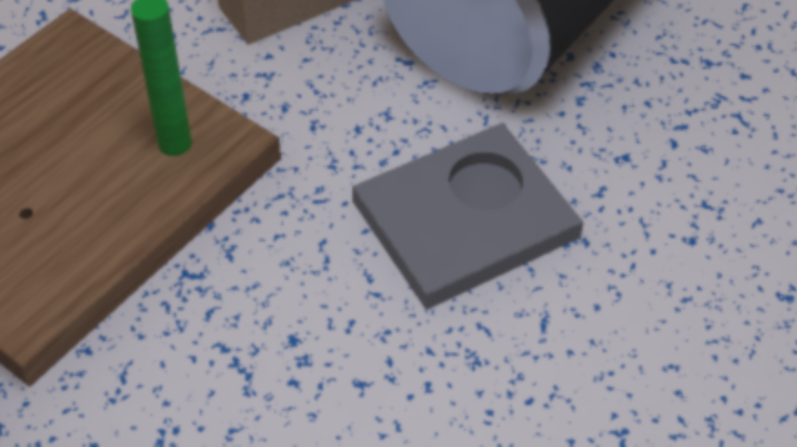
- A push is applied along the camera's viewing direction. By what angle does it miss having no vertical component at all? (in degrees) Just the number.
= 53
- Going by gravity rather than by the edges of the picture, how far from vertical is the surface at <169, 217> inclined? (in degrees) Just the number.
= 89
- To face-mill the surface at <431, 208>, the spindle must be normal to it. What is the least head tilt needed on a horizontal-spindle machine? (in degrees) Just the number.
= 90
